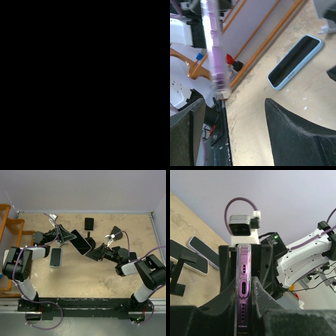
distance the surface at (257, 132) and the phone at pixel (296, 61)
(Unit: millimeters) Around 194 millimetres
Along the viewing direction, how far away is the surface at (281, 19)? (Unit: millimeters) Around 520 millimetres
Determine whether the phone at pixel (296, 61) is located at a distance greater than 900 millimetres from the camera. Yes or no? No
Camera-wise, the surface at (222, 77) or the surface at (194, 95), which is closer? The surface at (222, 77)
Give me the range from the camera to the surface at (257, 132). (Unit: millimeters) Around 366 millimetres
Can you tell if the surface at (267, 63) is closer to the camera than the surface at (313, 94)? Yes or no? No
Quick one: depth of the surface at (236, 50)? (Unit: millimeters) Around 721 millimetres
